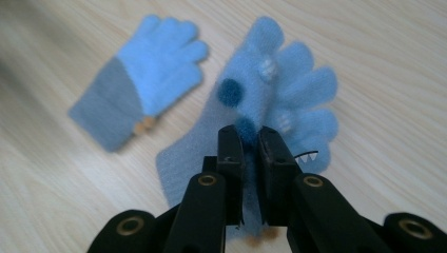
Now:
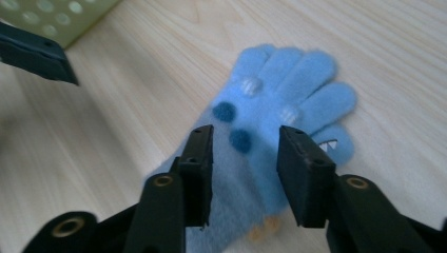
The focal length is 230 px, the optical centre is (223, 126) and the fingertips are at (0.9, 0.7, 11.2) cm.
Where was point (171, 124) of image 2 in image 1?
[80, 73]
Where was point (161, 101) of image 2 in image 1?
[71, 56]
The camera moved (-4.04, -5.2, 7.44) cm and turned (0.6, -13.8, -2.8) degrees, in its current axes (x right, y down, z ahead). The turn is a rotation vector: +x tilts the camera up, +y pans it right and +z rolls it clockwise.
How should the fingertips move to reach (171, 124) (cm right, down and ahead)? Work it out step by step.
In image 1: (80, 73)
Lens distortion: small
Corrected for the turn = (80, 73) rotated by (-0.6, 13.8, 2.8) degrees = (150, 76)
Shift in y = 76 - 124 = -48 px
Pixels from centre = 76 - 126 = -50 px
Depth = (focal length · move down - pixels from centre · move ahead) / shift = (230 · (-5.2) - (-50) · 7.44) / (-48) = (-1196 - (-372)) / (-48) = -824 / (-48) = 17.2 cm
Right of the camera = (x - centre x) · depth / focal length = (171 - 223) · 17.2 / 230 = -3.9 cm
Down from the camera = (y - centre y) · depth / focal length = (124 - 126) · 17.2 / 230 = -0.1 cm
From the fingertips = (right, down, depth) - fingertips = (-3.9, -0.1, 17.2) - (0.9, 0.7, 11.2) = (-4.8, -0.8, 6.0) cm
Between the fingers? no
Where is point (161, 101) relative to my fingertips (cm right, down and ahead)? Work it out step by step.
In image 1: (71, 56)
Lens distortion: small
Corrected for the turn = (71, 56) rotated by (-0.6, 13.8, 2.8) degrees = (144, 61)
Shift in y = 61 - 101 = -40 px
Pixels from centre = 61 - 126 = -65 px
Depth = (focal length · move down - pixels from centre · move ahead) / shift = (230 · (-5.2) - (-65) · 7.44) / (-40) = (-1196 - (-483.6)) / (-40) = -712.4 / (-40) = 17.8 cm
Right of the camera = (x - centre x) · depth / focal length = (161 - 223) · 17.8 / 230 = -4.8 cm
Down from the camera = (y - centre y) · depth / focal length = (101 - 126) · 17.8 / 230 = -1.9 cm
From the fingertips = (right, down, depth) - fingertips = (-4.8, -1.9, 17.8) - (0.9, 0.7, 11.2) = (-5.7, -2.6, 6.6) cm
Between the fingers? no
